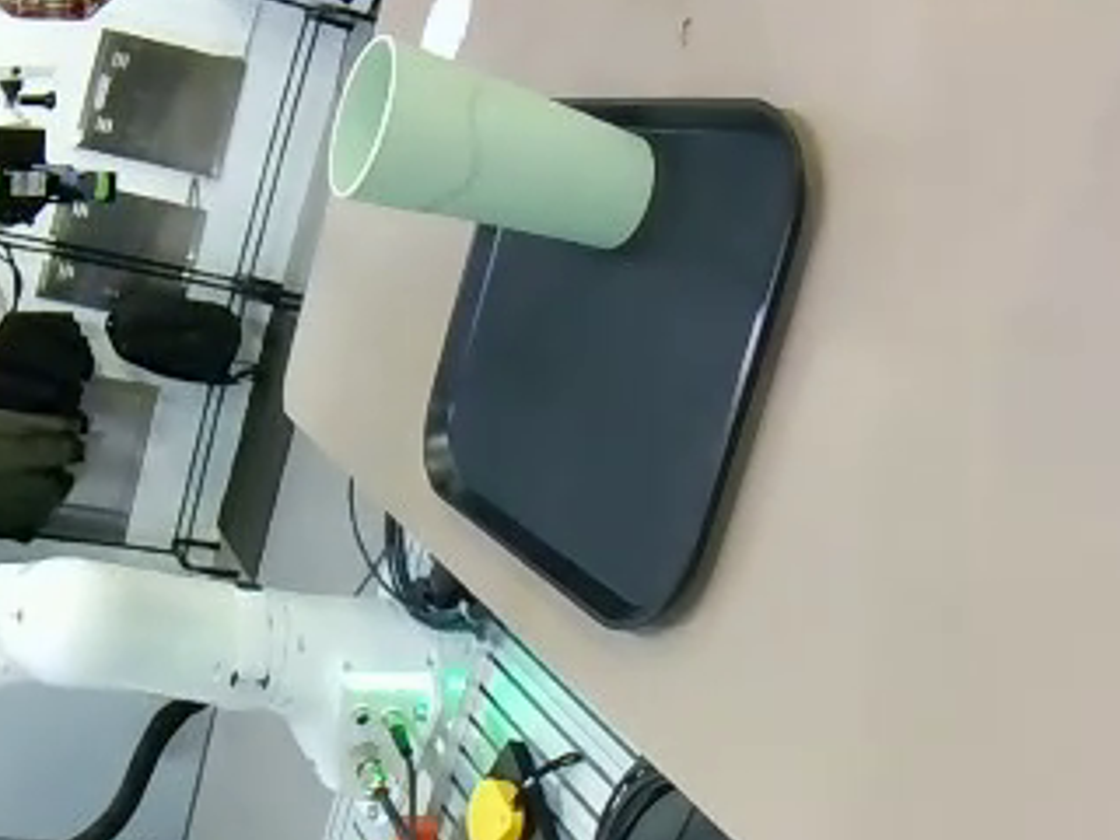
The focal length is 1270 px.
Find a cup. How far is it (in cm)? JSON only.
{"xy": [432, 134], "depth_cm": 59.0}
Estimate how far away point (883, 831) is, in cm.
44.8
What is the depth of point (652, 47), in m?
0.680
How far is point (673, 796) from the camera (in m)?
0.793
